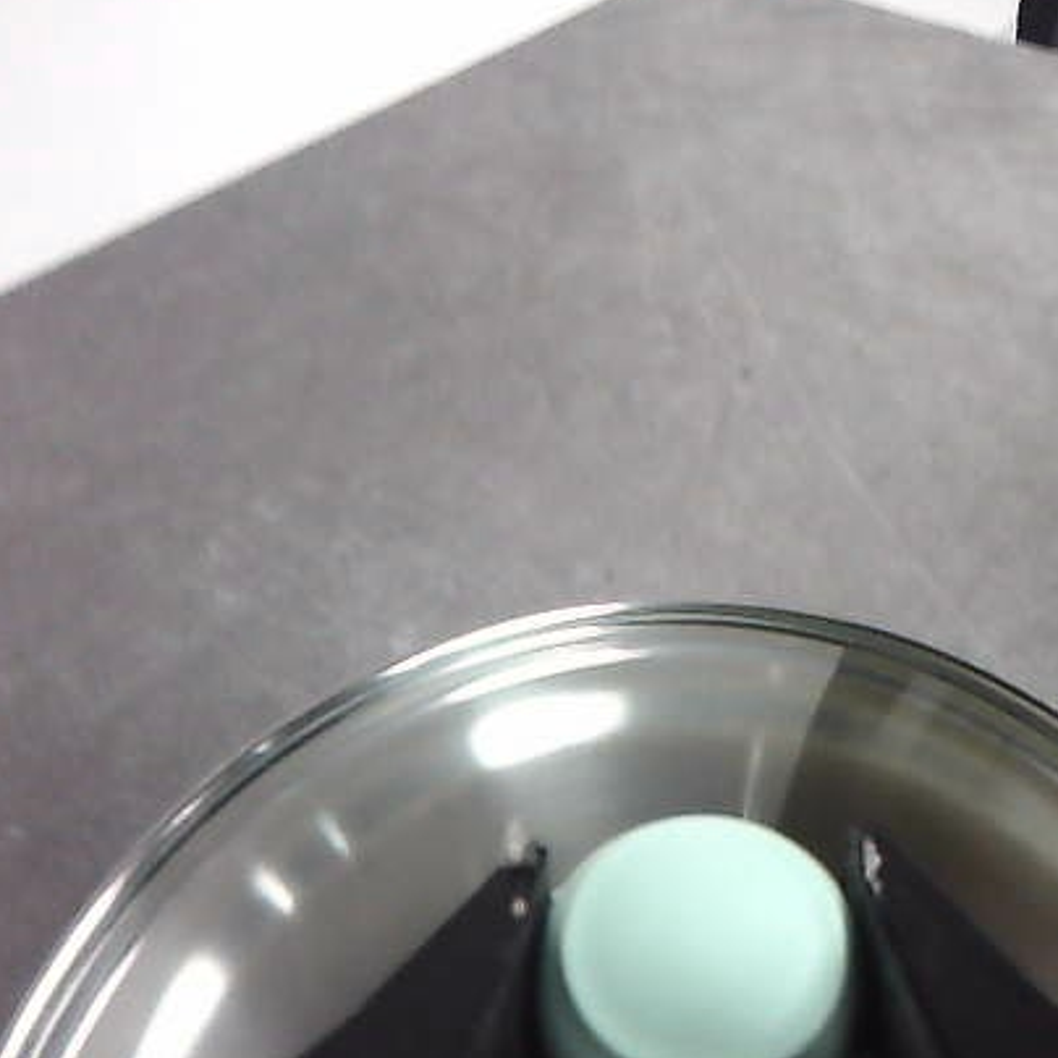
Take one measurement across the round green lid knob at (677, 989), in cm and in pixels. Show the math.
Actual size ~ 2.5 cm
Edges: (543, 989), (849, 989)
Size in the image = 849 - 543 = 306 px
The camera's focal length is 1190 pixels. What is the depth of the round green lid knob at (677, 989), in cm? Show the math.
Depth = focal length * actual size / size in the image = 1190 * 2.5 / 306 = 9.7 cm
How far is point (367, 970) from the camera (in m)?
0.165
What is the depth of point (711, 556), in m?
0.412
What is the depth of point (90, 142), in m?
0.517
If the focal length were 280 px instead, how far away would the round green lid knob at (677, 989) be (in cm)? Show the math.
Depth = focal length * actual size / size in the image = 280 * 2.5 / 306 = 2.3 cm
